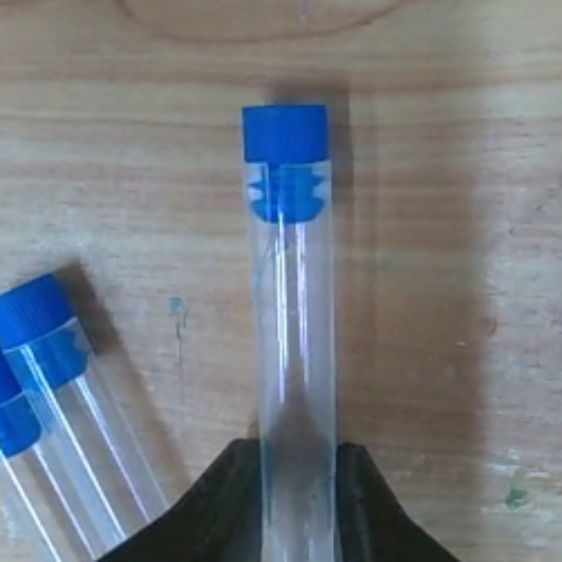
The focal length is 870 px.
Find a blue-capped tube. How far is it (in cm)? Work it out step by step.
Position in the image: (285, 137)
Edges: (258, 355), (334, 352)
Size in the image = √((334 − 258)² + (355 − 352)²) = 76 px
Real size ≈ 1.2 cm
Depth = focal length × real size ÷ size in the image = 870 × 1.2 ÷ 76 = 13.7 cm
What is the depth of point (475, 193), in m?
0.138
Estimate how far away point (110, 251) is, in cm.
14.4
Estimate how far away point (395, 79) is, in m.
0.134
